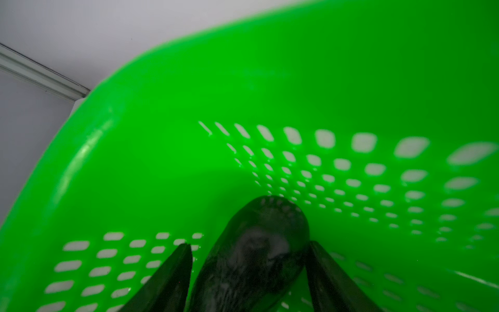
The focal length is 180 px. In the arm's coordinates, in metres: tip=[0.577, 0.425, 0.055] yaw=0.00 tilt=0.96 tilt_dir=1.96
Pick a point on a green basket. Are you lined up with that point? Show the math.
Green basket: pixel (162, 108)
Where the gripper would land, going straight down: (244, 251)
Error right in the image: about 0.004 m
Error up in the image: about 0.046 m
Image right, in the arm's axes = (cos(yaw), sin(yaw)) = (cos(0.00), sin(0.00)) = (1.000, 0.000)
Image up, in the arm's axes = (-sin(yaw), cos(yaw)) = (0.000, 1.000)
Move = error right * image right + error up * image up = 0.004 * (1.000, 0.000) + 0.046 * (0.000, 1.000) = (0.004, 0.046) m
Goal = tip + move = (0.577, 0.425) + (0.004, 0.046) = (0.581, 0.471) m
Distance to move = sqrt(0.004^2 + 0.046^2) = 0.046 m
Lined up (within 0.02 m)? 0.046 >= 0.02, so no
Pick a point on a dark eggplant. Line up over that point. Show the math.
Dark eggplant: pixel (269, 221)
Where the gripper would land, going straight down: (244, 251)
Error right in the image: about 0.019 m
Error up in the image: about 0.014 m
Image right, in the arm's axes = (cos(yaw), sin(yaw)) = (cos(0.00), sin(0.00)) = (1.000, 0.000)
Image up, in the arm's axes = (-sin(yaw), cos(yaw)) = (0.000, 1.000)
Move = error right * image right + error up * image up = 0.019 * (1.000, 0.000) + 0.014 * (0.000, 1.000) = (0.019, 0.014) m
Goal = tip + move = (0.577, 0.425) + (0.019, 0.014) = (0.596, 0.439) m
Distance to move = sqrt(0.019^2 + 0.014^2) = 0.024 m
Lined up to begin with (within 0.02 m)? 0.024 >= 0.02, so no
